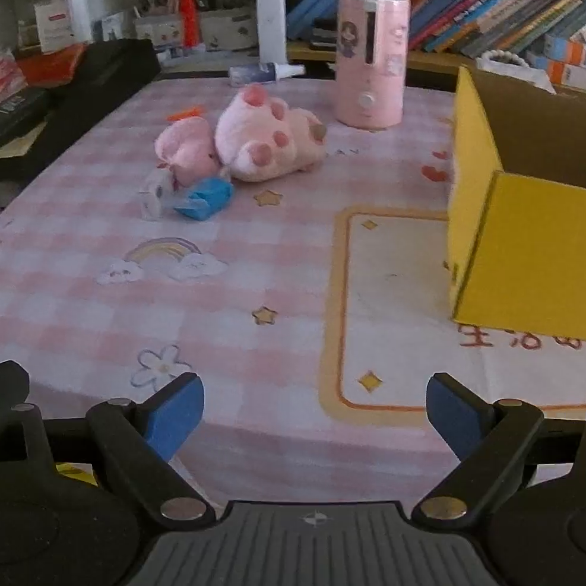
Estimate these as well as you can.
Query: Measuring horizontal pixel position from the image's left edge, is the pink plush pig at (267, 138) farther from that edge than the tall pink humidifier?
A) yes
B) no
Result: B)
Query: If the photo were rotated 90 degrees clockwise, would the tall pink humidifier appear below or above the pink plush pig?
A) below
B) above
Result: A)
